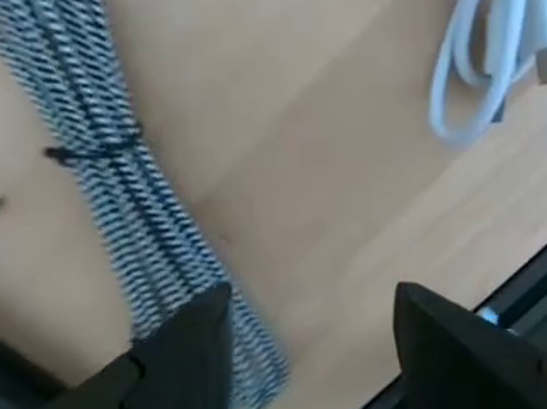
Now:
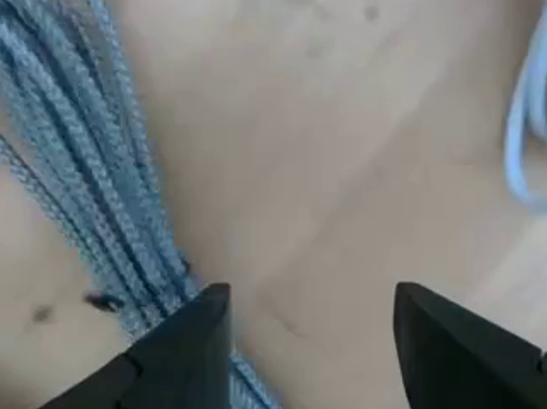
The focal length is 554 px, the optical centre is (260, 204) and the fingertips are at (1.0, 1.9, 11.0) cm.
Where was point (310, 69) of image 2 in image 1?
out of view
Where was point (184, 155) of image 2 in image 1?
[150, 60]
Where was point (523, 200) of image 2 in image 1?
[441, 135]
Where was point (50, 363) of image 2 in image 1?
[4, 247]
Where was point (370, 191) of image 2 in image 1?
[310, 112]
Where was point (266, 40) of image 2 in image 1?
out of view
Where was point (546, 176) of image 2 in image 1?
[463, 116]
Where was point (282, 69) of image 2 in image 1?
out of view
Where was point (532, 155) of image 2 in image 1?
[453, 96]
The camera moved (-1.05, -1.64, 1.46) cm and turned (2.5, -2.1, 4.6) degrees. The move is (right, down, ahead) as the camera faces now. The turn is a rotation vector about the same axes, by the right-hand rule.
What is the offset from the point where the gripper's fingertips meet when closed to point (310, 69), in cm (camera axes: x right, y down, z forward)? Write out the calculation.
Match in image 1: out of view, so can't triangulate
Depth by eye: about 13.4 cm
Right of the camera = (x - centre x) * depth / focal length = (310 - 260) * 13.4 / 554 = 1.2 cm
Down from the camera = (y - centre y) * depth / focal length = (69 - 204) * 13.4 / 554 = -3.3 cm
Offset = (right, down, depth) - fingertips = (1.2, -3.3, 13.4) - (1.0, 1.9, 11.0) = (0.2, -5.2, 2.4) cm
If I closed now, would that point be between the fingertips? no
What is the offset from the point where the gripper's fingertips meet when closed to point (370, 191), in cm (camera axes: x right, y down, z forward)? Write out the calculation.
Match in image 1: (310, 112)
Lens distortion: small
With the camera's turn undone = (310, 112) rotated by (-2.5, 2.1, -4.6) degrees = (324, 132)
Parallax in y = 132 - 191 = -59 px
Pixels from centre = 132 - 204 = -72 px
Depth = (focal length * move down - pixels from centre * move ahead) / parallax = (554 * (-1.64) - (-72) * 1.46) / (-59) = (-908.56 - (-105.12)) / (-59) = -803.44 / (-59) = 13.6 cm
Right of the camera = (x - centre x) * depth / focal length = (370 - 260) * 13.6 / 554 = 2.7 cm
Down from the camera = (y - centre y) * depth / focal length = (191 - 204) * 13.6 / 554 = -0.3 cm
Offset = (right, down, depth) - fingertips = (2.7, -0.3, 13.6) - (1.0, 1.9, 11.0) = (1.7, -2.2, 2.6) cm
If I closed now, would that point be between the fingertips? no
